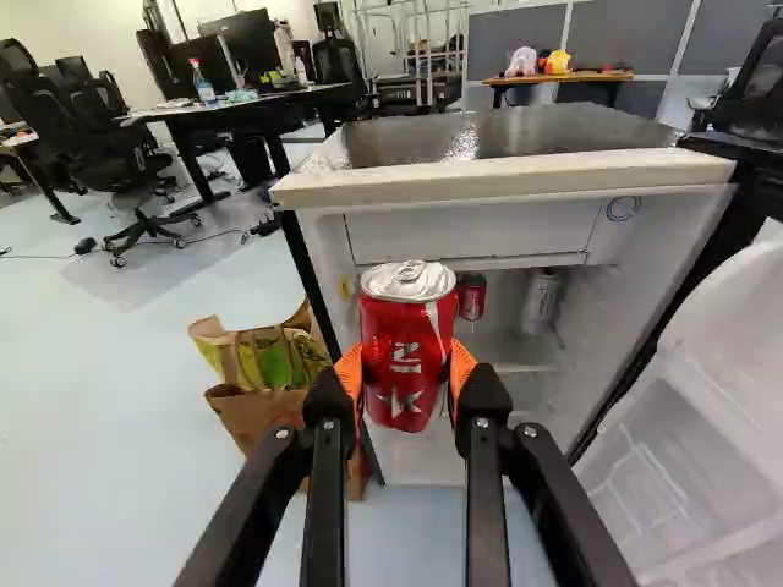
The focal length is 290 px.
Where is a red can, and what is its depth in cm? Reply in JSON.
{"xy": [406, 299], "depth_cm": 16.0}
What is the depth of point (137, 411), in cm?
106.0
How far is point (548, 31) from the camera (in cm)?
234.2
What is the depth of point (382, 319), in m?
0.17
